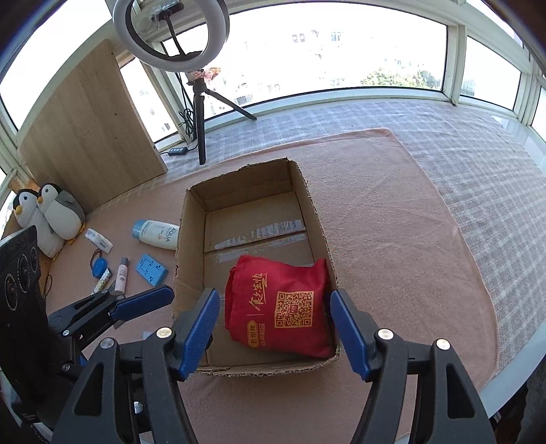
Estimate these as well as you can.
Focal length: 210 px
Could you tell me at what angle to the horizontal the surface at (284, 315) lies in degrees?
13
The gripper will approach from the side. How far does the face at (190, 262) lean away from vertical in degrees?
5
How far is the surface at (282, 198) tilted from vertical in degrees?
86
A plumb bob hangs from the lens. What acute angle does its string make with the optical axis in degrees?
37
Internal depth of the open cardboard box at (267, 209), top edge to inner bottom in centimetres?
6
